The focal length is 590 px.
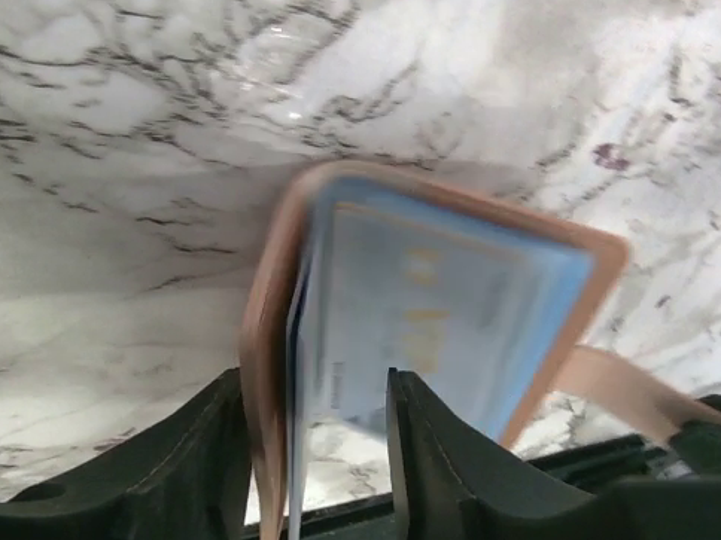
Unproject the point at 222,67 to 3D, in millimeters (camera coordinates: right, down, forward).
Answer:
(-31, -45, 132)

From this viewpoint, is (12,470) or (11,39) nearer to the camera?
(11,39)

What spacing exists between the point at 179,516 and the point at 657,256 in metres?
0.278

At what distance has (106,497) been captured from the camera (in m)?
0.067

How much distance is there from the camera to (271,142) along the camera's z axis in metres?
0.150

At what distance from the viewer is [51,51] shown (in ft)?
0.373

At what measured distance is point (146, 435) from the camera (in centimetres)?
9.6

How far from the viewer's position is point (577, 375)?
0.614 feet

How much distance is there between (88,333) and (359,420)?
0.289 ft

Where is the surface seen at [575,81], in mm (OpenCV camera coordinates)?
(68, -59, 188)

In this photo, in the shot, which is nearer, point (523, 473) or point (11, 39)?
point (523, 473)

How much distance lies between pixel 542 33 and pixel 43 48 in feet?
0.421

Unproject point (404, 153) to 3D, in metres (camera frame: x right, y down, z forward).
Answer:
(0.013, -0.034, 0.173)

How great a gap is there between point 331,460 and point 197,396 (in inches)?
6.43

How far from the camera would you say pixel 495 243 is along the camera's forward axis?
15.2 cm

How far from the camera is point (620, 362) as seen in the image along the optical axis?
0.183 metres

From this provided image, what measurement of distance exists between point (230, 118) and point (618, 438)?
0.441 meters

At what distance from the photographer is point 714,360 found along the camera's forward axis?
0.455 meters

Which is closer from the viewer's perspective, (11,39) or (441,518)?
(441,518)

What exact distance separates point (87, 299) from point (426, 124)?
0.105m

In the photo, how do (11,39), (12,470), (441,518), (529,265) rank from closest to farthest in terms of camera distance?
1. (441,518)
2. (11,39)
3. (529,265)
4. (12,470)

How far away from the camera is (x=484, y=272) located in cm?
15.7

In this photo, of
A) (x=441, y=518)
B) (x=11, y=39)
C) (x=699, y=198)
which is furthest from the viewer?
(x=699, y=198)
